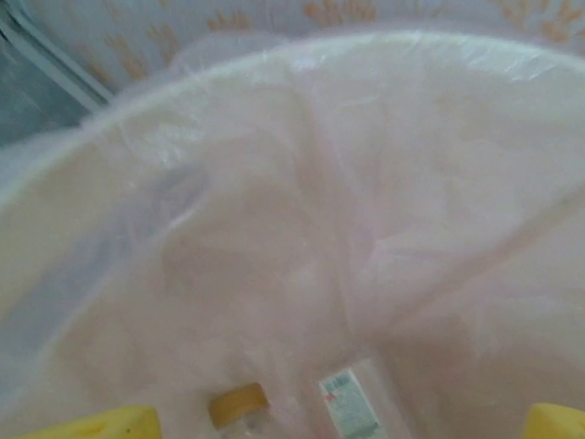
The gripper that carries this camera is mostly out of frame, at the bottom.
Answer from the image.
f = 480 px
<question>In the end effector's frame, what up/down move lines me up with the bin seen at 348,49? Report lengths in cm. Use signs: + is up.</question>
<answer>6.5</answer>
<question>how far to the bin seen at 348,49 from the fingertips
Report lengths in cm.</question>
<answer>8.9</answer>
